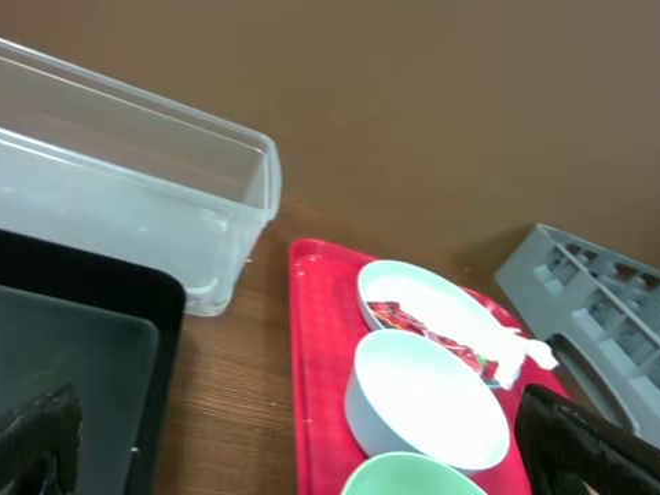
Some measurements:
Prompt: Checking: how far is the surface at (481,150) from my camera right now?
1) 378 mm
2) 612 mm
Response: 2

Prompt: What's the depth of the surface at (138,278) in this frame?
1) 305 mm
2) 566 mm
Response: 1

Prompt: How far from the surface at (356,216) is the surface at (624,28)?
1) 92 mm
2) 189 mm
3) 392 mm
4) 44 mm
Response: 3

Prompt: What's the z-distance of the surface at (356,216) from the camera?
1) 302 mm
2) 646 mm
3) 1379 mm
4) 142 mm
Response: 2

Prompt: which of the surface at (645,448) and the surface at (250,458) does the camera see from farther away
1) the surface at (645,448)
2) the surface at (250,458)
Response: 2

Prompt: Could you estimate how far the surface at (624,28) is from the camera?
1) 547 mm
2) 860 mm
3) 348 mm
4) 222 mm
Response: 1

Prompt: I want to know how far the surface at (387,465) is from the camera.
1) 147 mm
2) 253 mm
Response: 2

